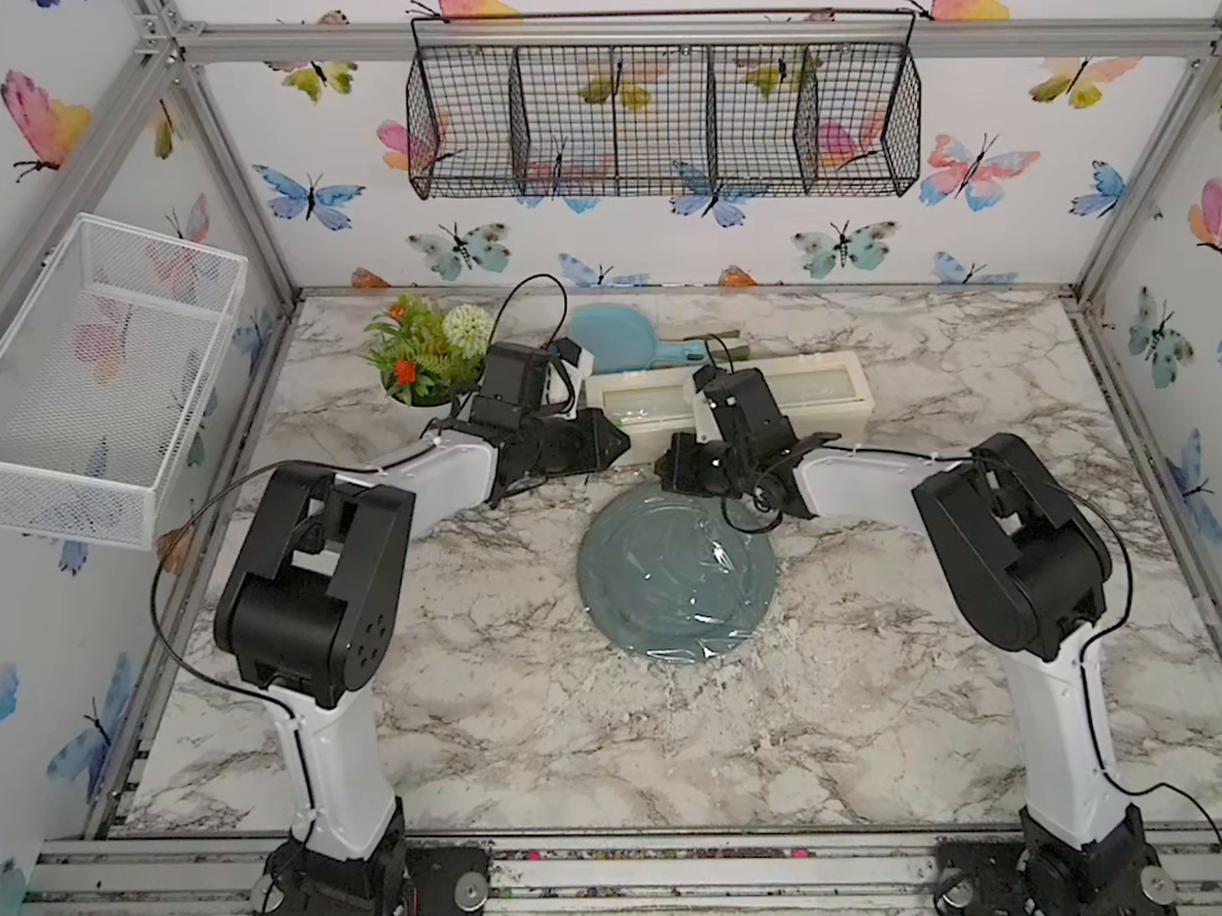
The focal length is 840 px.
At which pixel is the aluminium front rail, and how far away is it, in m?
(59, 890), 0.765 m
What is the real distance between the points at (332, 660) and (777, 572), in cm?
56.3
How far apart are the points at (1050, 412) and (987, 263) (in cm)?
25.7
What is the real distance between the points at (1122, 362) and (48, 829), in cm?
137.9
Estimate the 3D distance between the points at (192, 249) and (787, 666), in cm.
71.8
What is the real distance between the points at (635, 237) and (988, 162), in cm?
48.5
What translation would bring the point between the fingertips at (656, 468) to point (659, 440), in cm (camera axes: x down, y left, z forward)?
-3.7, -0.2, -3.8
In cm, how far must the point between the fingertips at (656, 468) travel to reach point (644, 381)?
10.7
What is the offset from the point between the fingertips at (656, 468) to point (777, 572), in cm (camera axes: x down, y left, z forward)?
11.0, -13.5, -6.8
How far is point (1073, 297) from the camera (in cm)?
125.3
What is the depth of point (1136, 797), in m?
0.653
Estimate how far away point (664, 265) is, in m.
1.240
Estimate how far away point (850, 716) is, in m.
0.857
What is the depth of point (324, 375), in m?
1.156
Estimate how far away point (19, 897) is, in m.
0.749
